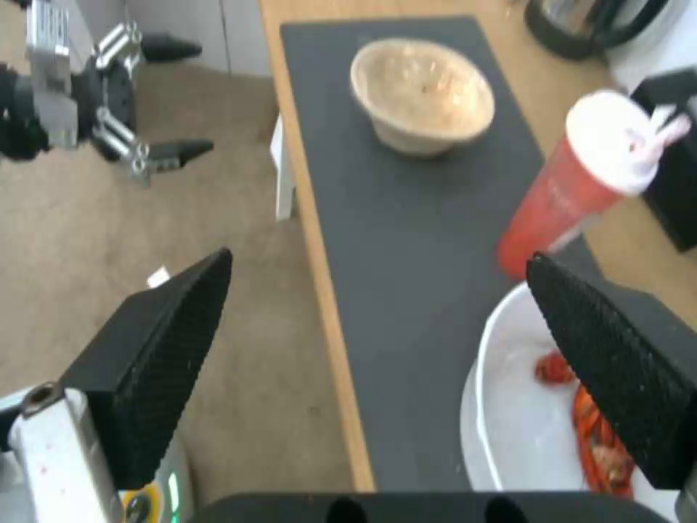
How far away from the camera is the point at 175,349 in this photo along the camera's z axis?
8.8 centimetres

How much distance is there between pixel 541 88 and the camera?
66.6cm

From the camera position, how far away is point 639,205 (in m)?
0.588

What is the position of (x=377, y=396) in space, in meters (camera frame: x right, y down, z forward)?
(0.032, 0.117, 0.405)

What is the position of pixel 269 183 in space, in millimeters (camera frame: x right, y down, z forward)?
(-321, -232, 1414)

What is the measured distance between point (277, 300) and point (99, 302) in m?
0.571

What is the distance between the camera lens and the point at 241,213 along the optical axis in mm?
1342

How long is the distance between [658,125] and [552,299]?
1.057 ft

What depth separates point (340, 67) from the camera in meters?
0.595

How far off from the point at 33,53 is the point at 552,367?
57.4cm

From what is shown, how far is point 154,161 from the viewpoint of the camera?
34.7 centimetres

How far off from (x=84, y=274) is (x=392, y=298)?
1181 millimetres

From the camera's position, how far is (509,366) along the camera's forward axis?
0.439 metres

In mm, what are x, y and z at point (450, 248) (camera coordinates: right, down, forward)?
(141, -13, 494)

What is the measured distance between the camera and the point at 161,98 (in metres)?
1.501

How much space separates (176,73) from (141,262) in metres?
0.729

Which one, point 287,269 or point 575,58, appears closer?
point 575,58

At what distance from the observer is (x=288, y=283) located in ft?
4.143

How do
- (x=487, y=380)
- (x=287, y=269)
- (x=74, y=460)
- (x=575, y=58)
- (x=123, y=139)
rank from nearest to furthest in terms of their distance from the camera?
1. (x=74, y=460)
2. (x=123, y=139)
3. (x=487, y=380)
4. (x=575, y=58)
5. (x=287, y=269)

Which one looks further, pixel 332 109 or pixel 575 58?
pixel 575 58

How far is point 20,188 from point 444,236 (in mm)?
1518

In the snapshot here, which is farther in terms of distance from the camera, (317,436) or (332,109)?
(317,436)

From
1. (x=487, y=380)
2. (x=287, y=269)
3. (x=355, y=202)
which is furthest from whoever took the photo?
(x=287, y=269)
